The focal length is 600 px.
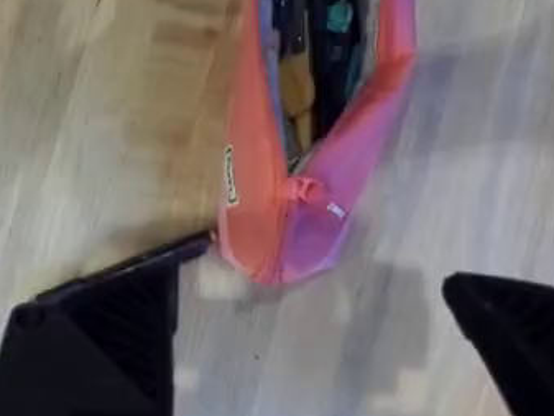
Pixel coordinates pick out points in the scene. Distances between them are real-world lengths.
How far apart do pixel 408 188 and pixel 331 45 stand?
0.108 metres

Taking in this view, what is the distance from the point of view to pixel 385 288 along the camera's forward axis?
1.356ft

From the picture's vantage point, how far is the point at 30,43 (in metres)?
0.418

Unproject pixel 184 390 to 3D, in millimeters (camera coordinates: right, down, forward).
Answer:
(-62, 123, 394)

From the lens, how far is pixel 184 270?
1.327 ft

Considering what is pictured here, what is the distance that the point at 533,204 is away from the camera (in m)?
0.428

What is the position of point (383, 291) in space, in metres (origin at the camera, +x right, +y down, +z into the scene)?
(0.070, 0.056, 0.413)

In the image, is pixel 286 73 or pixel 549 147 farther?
pixel 549 147

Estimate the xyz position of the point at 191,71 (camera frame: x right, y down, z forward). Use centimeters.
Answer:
(-6.1, -9.6, 42.3)

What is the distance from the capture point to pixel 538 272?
422 millimetres

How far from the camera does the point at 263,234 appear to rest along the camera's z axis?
34.1 cm

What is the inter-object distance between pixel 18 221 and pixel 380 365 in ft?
0.875

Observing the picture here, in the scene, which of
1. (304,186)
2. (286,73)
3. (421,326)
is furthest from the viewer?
(421,326)

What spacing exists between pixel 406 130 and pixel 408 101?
20 mm

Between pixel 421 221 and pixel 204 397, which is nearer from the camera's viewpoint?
pixel 204 397

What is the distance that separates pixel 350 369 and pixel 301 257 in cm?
9.3

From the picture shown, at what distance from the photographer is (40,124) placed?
41.1 cm

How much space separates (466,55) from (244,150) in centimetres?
18.8

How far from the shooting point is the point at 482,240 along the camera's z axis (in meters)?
0.422

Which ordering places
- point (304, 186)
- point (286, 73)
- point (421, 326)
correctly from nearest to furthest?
point (304, 186)
point (286, 73)
point (421, 326)

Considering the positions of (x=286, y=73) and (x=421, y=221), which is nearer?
(x=286, y=73)

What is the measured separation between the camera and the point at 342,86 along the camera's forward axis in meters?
0.403

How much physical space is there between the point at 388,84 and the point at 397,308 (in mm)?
148
